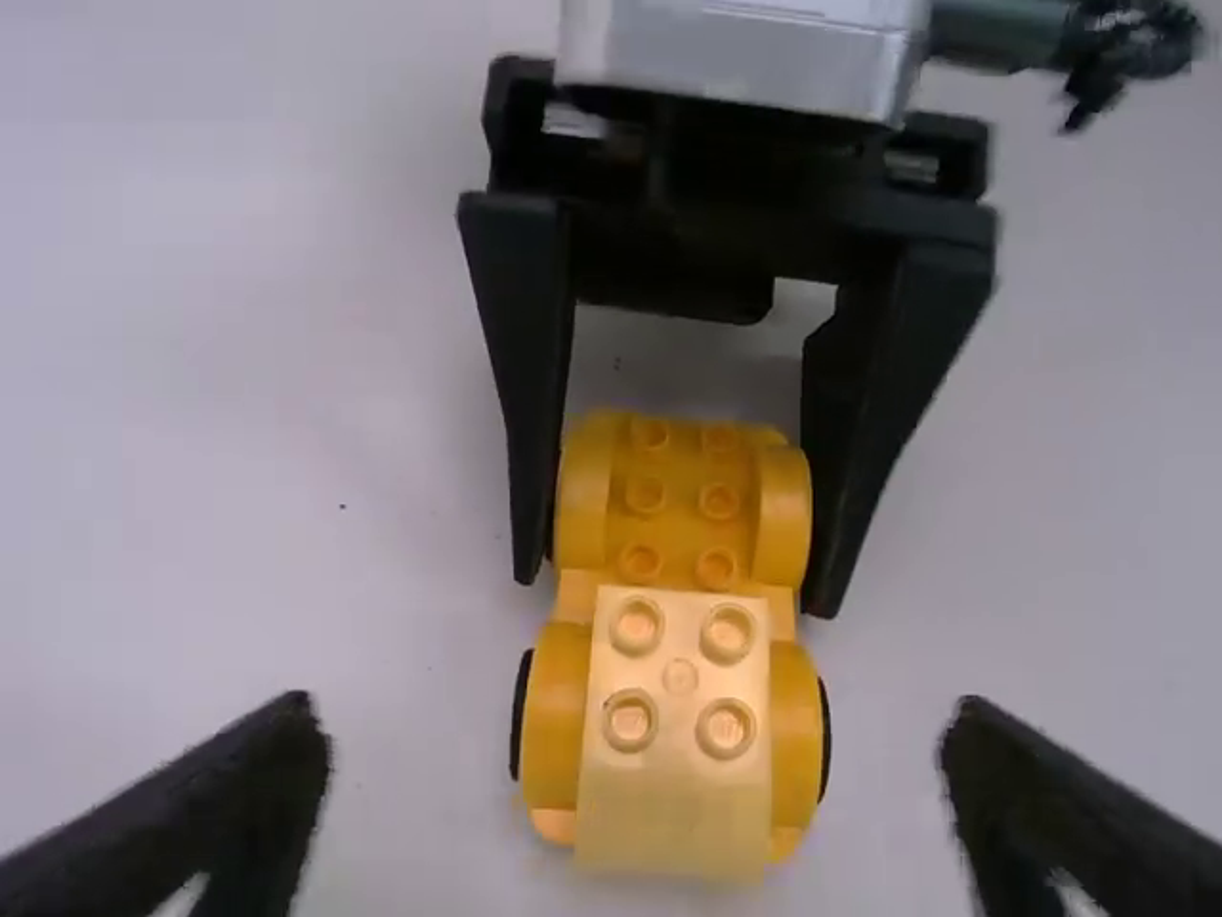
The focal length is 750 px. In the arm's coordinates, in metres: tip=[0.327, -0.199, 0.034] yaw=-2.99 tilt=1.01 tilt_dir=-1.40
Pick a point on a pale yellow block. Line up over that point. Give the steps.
Pale yellow block: pixel (676, 740)
Where the gripper would land: (638, 783)
Error right in the picture ≈ 0.007 m
Error up in the picture ≈ 0.006 m
Picture right, in the arm's axes = (cos(yaw), sin(yaw)) = (cos(-2.99), sin(-2.99)) = (-0.989, -0.151)
Picture up, in the arm's axes = (-sin(yaw), cos(yaw)) = (0.151, -0.989)
Move = error right × picture right + error up × picture up = 0.007 × (-0.989, -0.151) + 0.006 × (0.151, -0.989) = (-0.006, -0.007) m
New position = tip + move = (0.327, -0.199) + (-0.006, -0.007) = (0.321, -0.206) m
Distance to move = √((-0.006)² + (-0.007)²) = 0.009 m
Lined up before the move (within 0.02 m)? 0.009 < 0.02, so yes
